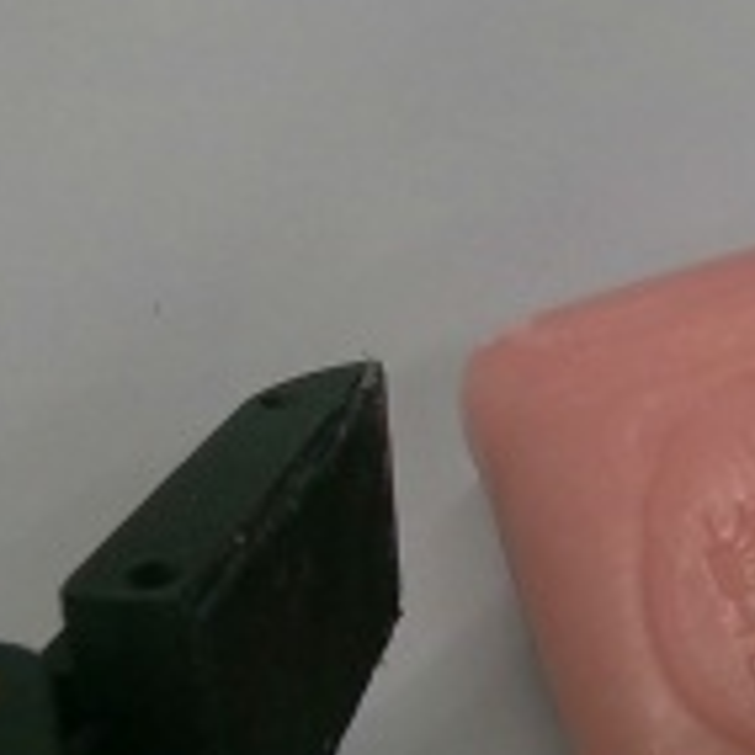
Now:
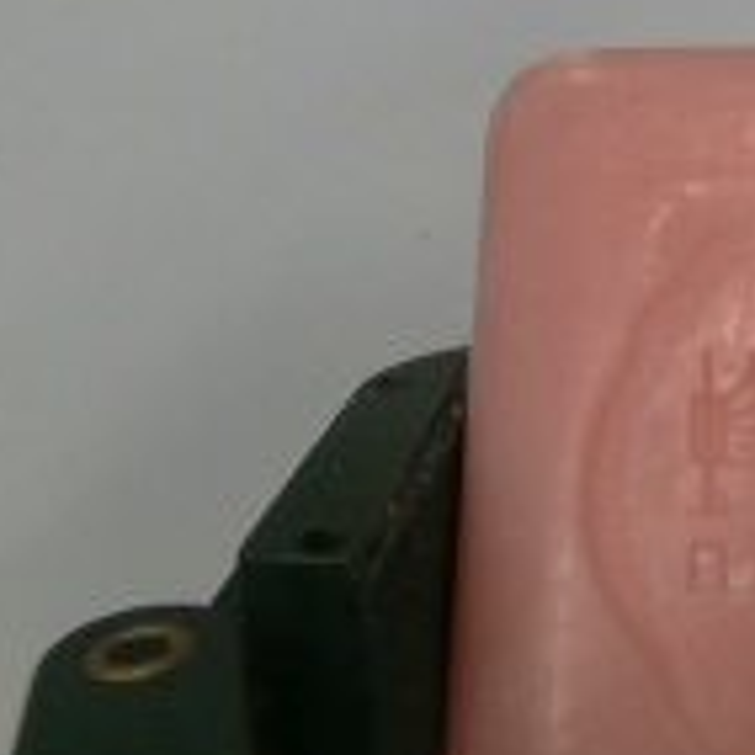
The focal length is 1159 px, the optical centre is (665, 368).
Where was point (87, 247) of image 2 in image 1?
out of view
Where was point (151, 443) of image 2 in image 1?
out of view
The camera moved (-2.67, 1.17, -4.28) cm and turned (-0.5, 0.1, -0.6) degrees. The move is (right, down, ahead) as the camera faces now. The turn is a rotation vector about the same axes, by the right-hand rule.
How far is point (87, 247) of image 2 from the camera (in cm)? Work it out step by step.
In image 1: out of view, so can't triangulate
Estimated depth ≈ 19.6 cm
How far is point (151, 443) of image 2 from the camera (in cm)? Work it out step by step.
In image 1: out of view, so can't triangulate
Estimated depth ≈ 18.1 cm
